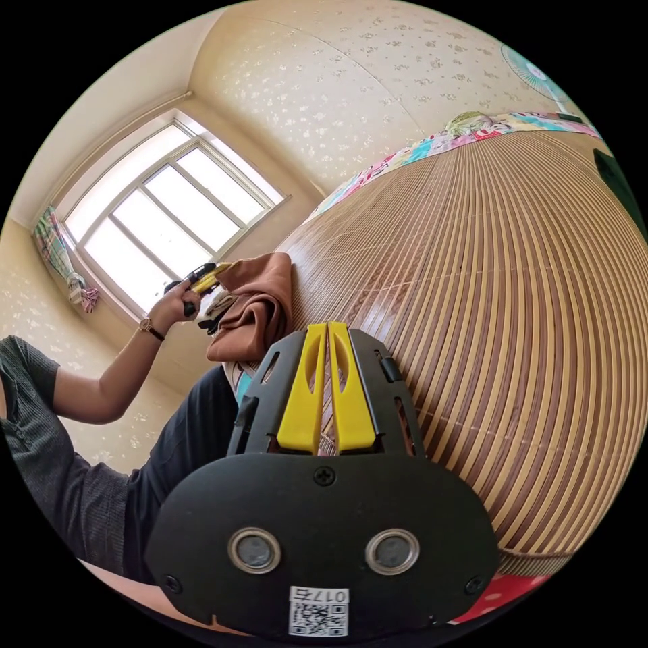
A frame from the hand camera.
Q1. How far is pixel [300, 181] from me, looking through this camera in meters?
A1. Depth: 1.69 m.

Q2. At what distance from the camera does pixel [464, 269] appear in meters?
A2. Pixel [464, 269] sits about 0.11 m away.

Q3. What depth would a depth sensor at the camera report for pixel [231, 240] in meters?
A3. Looks like 1.60 m.

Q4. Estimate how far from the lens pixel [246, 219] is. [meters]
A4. It's 1.70 m away.

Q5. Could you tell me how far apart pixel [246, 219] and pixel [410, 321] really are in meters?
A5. Roughly 2.16 m in a straight line.

